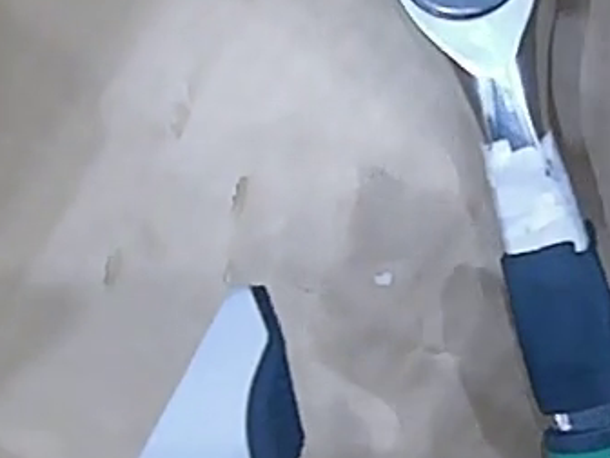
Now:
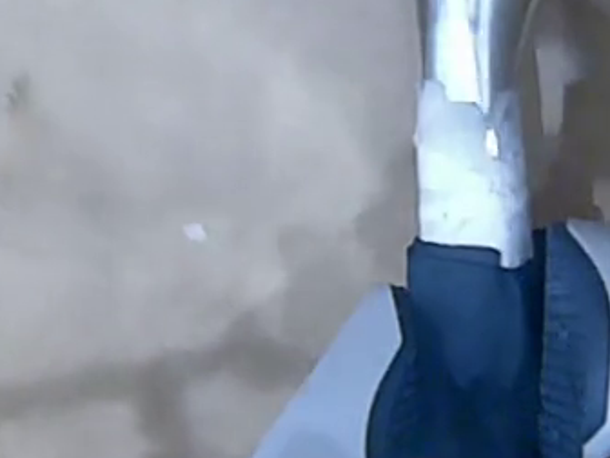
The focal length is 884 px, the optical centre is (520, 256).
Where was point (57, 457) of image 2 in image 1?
out of view
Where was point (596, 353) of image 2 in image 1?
moved
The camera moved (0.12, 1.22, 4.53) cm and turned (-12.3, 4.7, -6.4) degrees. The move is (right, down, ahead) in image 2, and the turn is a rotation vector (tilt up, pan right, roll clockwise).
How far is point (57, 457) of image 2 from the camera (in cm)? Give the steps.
Same point in image 1: out of view, so can't triangulate
Depth by eye ≈ 17.5 cm
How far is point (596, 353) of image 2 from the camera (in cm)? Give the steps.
Same point in image 1: it moved, so can't triangulate
Depth by eye ≈ 10.3 cm
